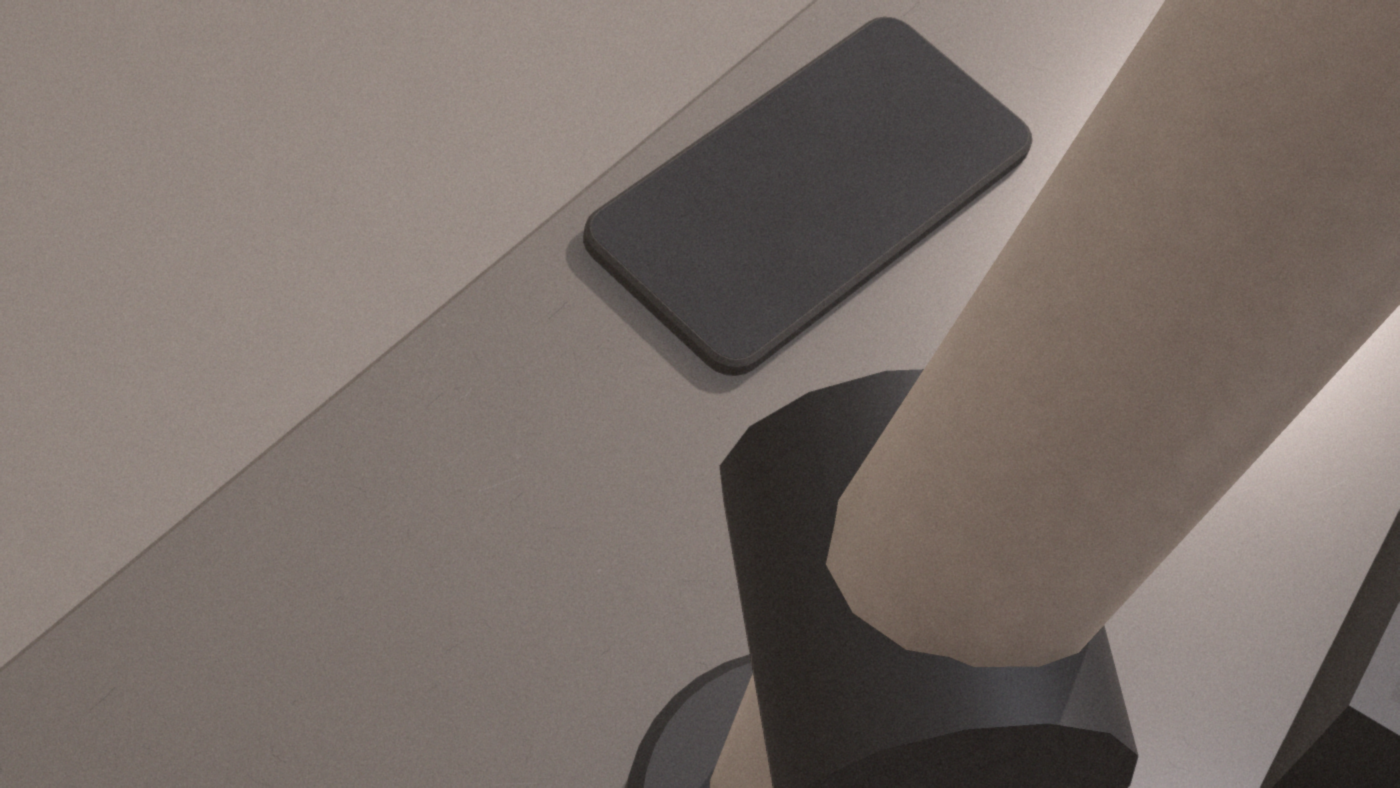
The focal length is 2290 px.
Prompt: Measure the spot at pixel x=979, y=480 to the phone at x=806, y=194, straight line.
Response: About 12.9 inches

Prompt: The phone at x=806, y=194 is how far from the camera?
Response: About 28.4 inches

Prompt: Give me the range from the camera to the spot at pixel x=939, y=142.
Response: About 29.2 inches

Prompt: How far into the scene is the spot at pixel x=709, y=583, counting from the camera?
Response: About 25.6 inches

